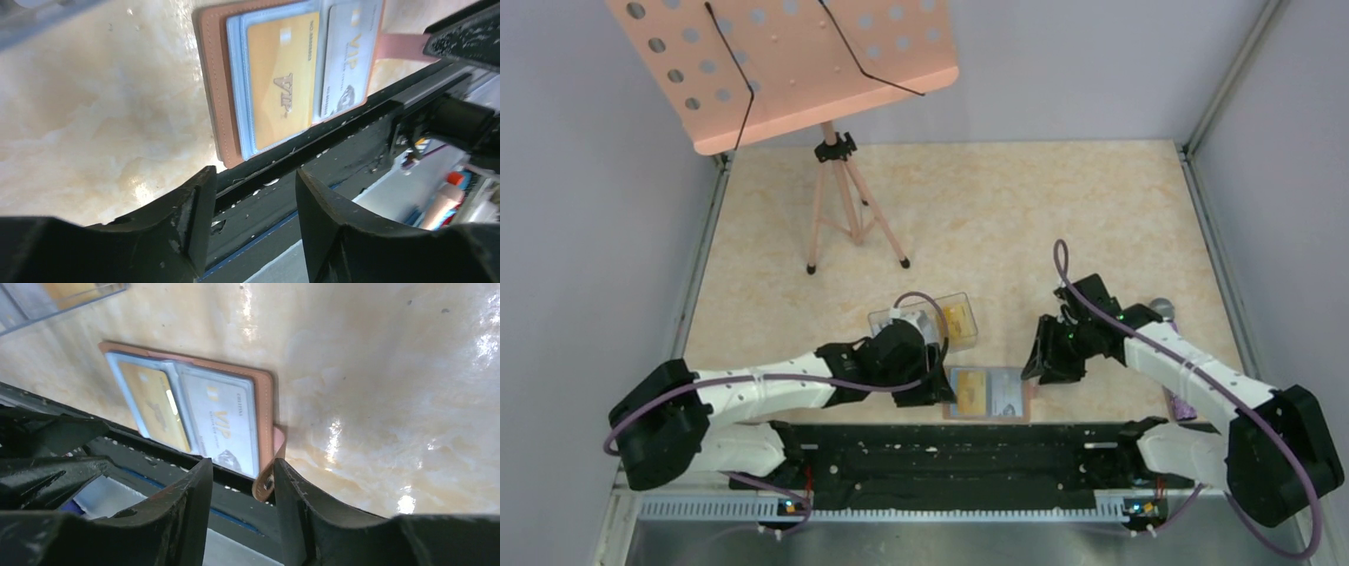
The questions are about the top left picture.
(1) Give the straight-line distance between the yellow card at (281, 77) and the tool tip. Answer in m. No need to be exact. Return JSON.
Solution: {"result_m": 0.07}
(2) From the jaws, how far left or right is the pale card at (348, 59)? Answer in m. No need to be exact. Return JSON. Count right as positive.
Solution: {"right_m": 0.07}
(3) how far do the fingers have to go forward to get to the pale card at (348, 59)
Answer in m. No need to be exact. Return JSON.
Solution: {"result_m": 0.10}
